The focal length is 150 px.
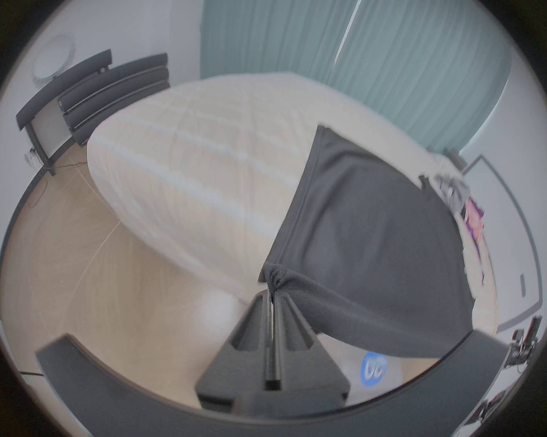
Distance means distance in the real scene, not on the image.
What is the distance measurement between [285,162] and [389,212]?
18.6 centimetres

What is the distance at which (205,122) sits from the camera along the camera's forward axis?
231 millimetres

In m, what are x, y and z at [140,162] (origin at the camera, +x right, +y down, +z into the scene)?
(-0.192, -0.083, 0.164)

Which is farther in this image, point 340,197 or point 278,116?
point 278,116

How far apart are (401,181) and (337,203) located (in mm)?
250

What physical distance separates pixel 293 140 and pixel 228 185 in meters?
0.16

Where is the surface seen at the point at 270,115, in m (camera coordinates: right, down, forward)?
(-0.003, -0.233, 0.294)

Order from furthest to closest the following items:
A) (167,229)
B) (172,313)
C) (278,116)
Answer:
(172,313) > (278,116) > (167,229)

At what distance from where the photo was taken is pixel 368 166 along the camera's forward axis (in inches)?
10.54

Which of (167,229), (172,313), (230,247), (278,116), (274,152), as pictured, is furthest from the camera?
(172,313)

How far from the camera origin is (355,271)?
5.46 inches

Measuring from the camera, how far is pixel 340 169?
9.40 inches

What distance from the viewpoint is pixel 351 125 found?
414 mm

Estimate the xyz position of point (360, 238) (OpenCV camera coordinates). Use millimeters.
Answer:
(107, 24, 161)

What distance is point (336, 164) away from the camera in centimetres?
24.5

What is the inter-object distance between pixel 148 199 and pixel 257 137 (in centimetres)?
19.6

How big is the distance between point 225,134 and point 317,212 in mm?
195

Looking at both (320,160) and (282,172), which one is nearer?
(282,172)

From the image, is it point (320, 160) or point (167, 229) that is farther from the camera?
point (320, 160)

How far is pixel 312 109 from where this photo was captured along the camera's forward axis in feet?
1.30

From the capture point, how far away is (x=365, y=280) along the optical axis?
0.445 ft

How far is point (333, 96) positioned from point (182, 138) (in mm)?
887

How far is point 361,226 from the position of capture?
0.17 metres
